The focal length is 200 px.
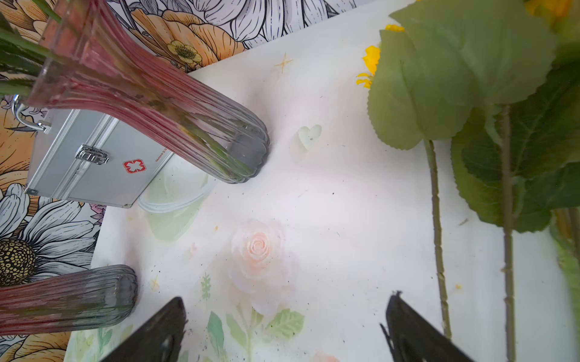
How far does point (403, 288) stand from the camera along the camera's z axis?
0.619 ft

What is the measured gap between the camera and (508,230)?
0.437 feet

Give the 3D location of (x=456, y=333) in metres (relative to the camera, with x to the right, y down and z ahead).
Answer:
(0.139, 0.109, 0.164)

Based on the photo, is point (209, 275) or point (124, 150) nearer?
point (209, 275)

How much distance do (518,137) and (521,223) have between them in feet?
0.169

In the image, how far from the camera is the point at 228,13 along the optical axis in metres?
0.325

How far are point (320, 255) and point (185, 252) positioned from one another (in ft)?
0.820

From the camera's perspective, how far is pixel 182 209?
15.07 inches

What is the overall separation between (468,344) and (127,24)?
0.630m

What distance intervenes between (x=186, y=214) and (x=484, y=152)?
0.403 metres

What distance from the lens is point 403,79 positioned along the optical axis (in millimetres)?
167

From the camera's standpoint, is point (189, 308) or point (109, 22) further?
point (189, 308)

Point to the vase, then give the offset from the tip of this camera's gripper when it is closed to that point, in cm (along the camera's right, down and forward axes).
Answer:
(175, 119), offset (-10.6, -11.3, 10.2)

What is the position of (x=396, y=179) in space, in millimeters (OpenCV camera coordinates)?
(116, -9, 210)

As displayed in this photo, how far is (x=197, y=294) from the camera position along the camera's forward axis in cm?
32.0

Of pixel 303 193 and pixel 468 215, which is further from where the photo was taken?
pixel 303 193

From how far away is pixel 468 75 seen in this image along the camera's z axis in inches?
5.55

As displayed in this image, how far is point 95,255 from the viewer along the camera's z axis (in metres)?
0.533
